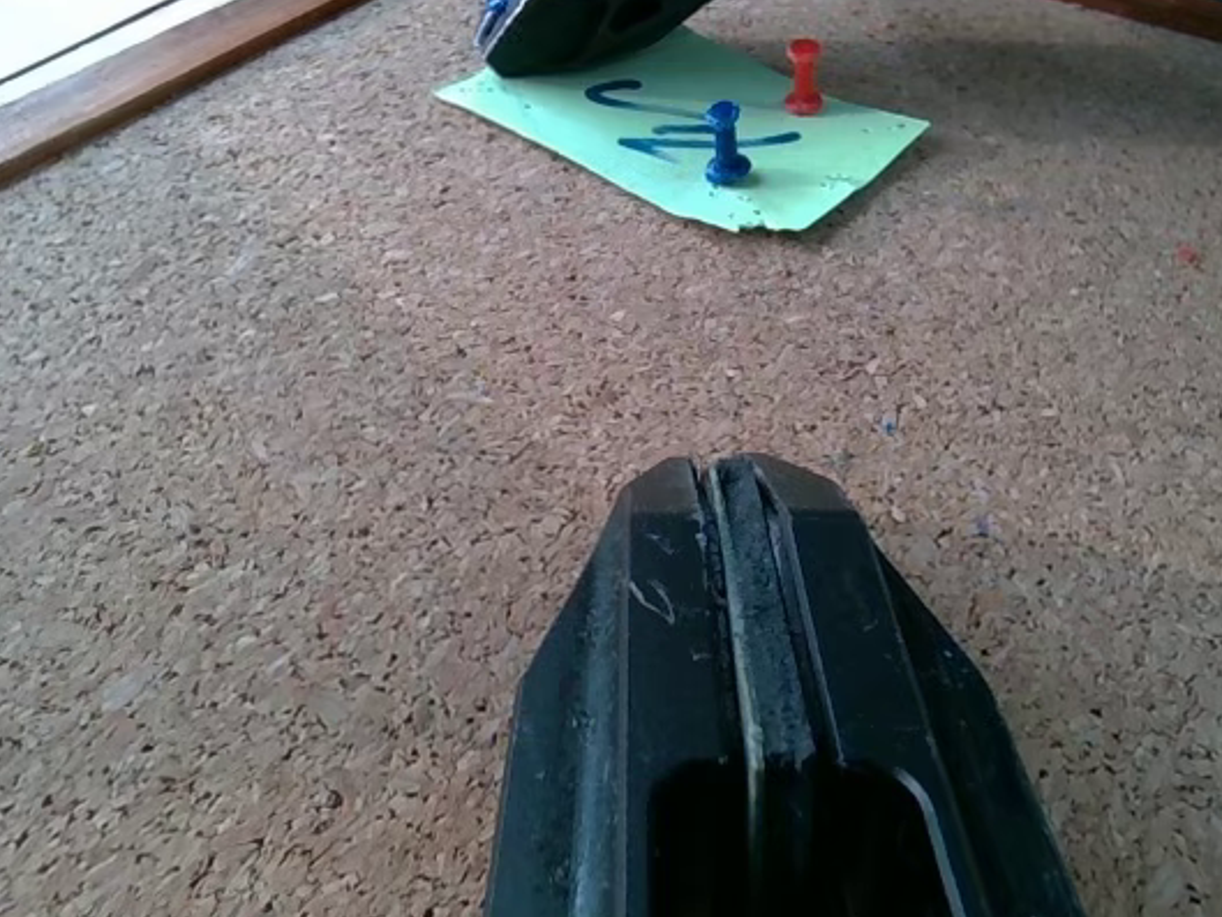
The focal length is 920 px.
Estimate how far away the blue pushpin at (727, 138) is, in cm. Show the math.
Real size ≈ 1.4 cm
Edges: (727, 100), (727, 183)
Size in pixels = 183 − 100 = 83 px
Distance = focal length × real size ÷ size in pixels = 920 × 1.4 ÷ 83 = 15.5 cm
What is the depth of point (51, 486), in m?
0.11
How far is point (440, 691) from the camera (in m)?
0.10
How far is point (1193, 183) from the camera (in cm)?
16.2
